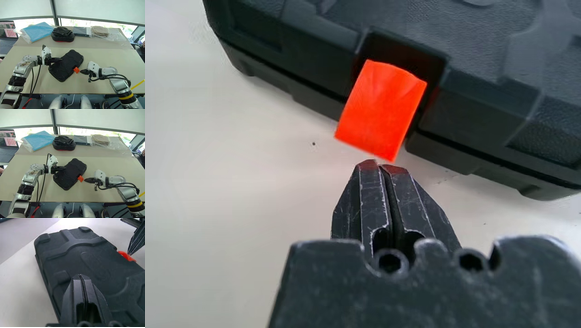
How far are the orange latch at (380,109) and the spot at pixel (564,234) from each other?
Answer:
Best guess: 0.128 metres.
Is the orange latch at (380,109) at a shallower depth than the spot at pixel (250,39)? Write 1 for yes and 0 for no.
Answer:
1
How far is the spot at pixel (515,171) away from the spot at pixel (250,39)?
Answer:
The distance is about 0.146 metres.
